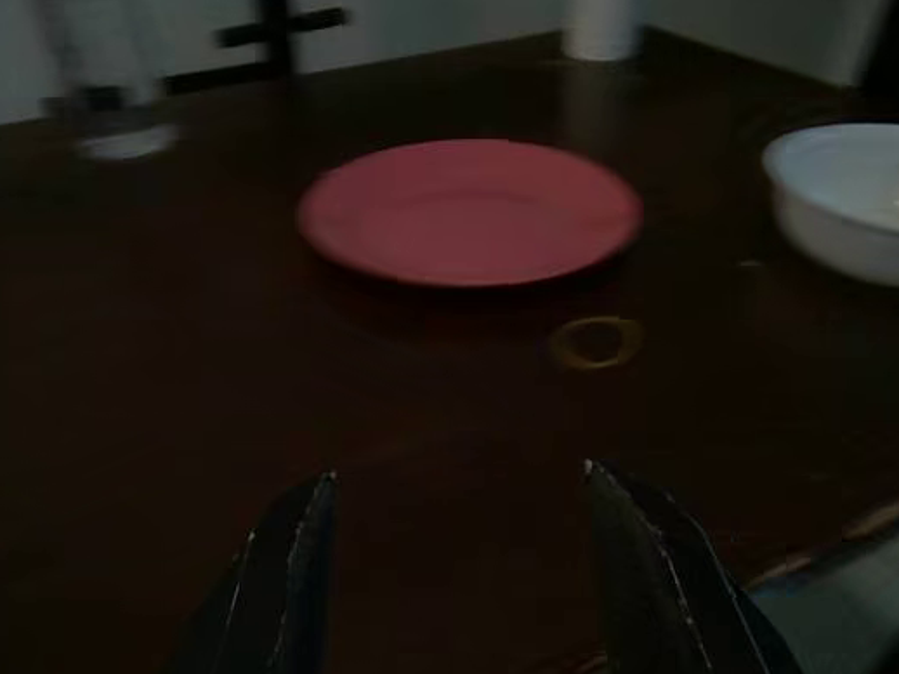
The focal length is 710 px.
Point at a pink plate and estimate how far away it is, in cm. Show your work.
Position in the image: (453, 212)
Edge pixels: (299, 212), (639, 212)
Apparent size = 639 - 299 = 340 px
True size ~ 21.3 cm
Distance = focal length * true size / apparent size = 710 * 21.3 / 340 = 44.5 cm
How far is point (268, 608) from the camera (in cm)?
7.4
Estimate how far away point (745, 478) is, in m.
0.288
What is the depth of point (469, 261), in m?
0.429
